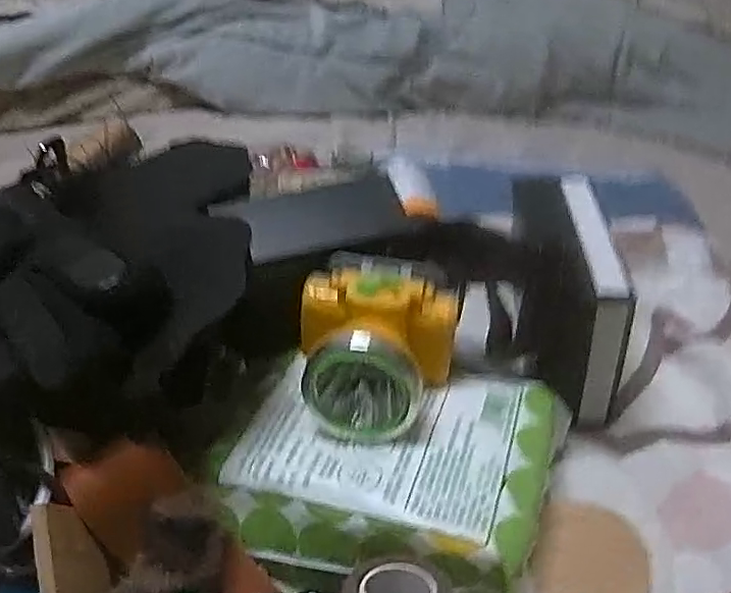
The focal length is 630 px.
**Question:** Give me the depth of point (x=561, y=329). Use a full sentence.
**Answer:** The distance from the camera to point (x=561, y=329) is 29.9cm.

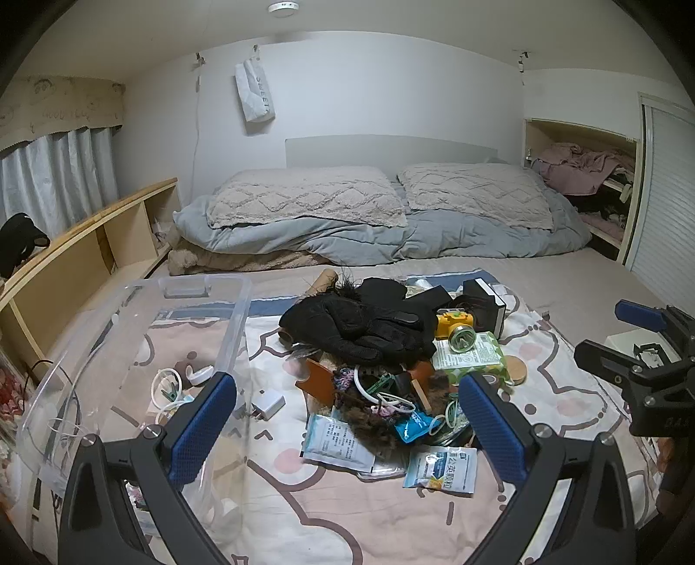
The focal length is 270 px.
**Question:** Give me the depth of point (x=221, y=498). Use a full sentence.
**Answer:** The distance from the camera to point (x=221, y=498) is 22.9cm.

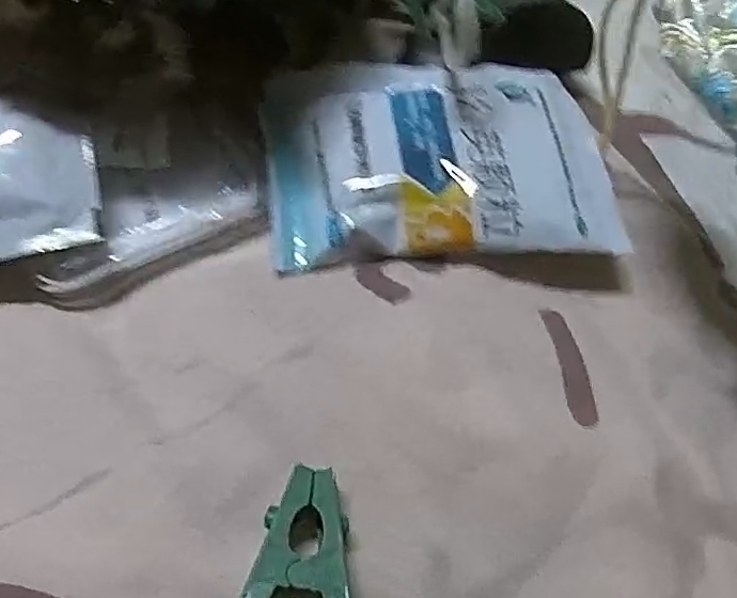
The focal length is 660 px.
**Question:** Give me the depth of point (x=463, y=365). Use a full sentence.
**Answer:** The distance from the camera to point (x=463, y=365) is 16.0cm.

